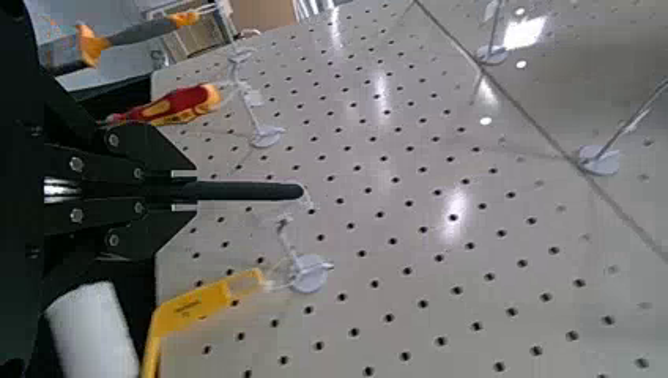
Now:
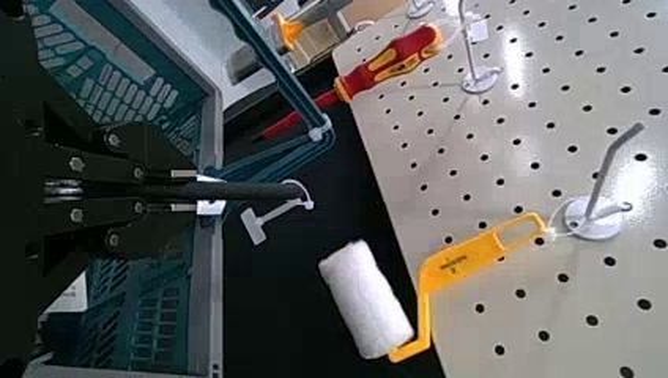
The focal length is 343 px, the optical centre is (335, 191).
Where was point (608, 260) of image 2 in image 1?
[307, 309]
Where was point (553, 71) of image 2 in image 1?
[318, 141]
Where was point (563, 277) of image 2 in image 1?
[274, 323]
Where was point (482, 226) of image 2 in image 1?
[229, 273]
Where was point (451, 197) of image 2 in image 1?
[213, 243]
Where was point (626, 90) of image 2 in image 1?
[357, 169]
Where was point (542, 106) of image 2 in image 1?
[302, 170]
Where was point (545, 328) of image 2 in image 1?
[251, 367]
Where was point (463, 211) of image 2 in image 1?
[219, 257]
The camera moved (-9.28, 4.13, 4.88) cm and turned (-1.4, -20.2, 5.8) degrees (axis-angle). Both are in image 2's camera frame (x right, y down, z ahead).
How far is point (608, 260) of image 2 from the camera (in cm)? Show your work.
Match in image 1: (307, 309)
Lens distortion: small
With the camera's turn undone = (307, 309) rotated by (1.4, 20.2, -5.8) degrees = (442, 300)
Parallax in x = 442 - 608 = -166 px
Pixels from centre = 442 - 335 = 107 px
Depth = (focal length × move right - pixels from centre × move ahead) / parallax = (343 × (-9.28) - 107 × 4.88) / (-166) = (-3183.04 - 522.16) / (-166) = -3705.2 / (-166) = 22.3 cm
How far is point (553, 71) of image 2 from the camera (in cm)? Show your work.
Match in image 1: (318, 141)
Lens distortion: small
With the camera's turn undone = (318, 141) rotated by (1.4, 20.2, -5.8) degrees = (436, 126)
Parallax in x = 436 - 553 = -117 px
Pixels from centre = 436 - 335 = 101 px
Depth = (focal length × move right - pixels from centre × move ahead) / parallax = (343 × (-9.28) - 101 × 4.88) / (-117) = (-3183.04 - 492.88) / (-117) = -3675.92 / (-117) = 31.4 cm
